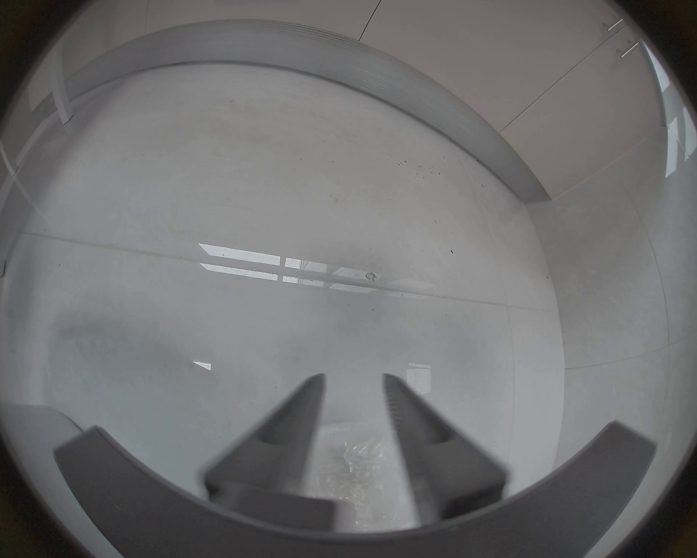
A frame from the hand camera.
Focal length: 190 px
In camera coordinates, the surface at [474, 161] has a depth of 41.6 centimetres.
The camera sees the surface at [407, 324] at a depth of 16.9 centimetres.
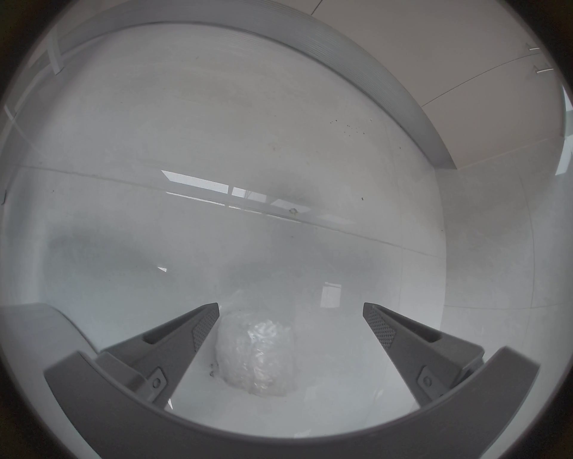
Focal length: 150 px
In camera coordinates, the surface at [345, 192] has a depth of 22.2 centimetres.
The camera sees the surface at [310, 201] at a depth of 19.3 centimetres.
